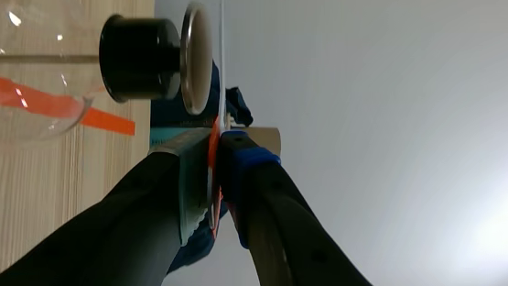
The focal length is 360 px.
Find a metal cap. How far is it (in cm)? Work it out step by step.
Pixel: (195, 57)
Opposite edges: (196, 2), (196, 115)
Apparent size = 115 - 2 = 113 px
Real size ≈ 4.8 cm
Distance = focal length · real size / apparent size = 360 · 4.8 / 113 = 15.3 cm
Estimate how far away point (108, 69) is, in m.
0.149
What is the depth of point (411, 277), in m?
1.725
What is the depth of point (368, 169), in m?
1.286
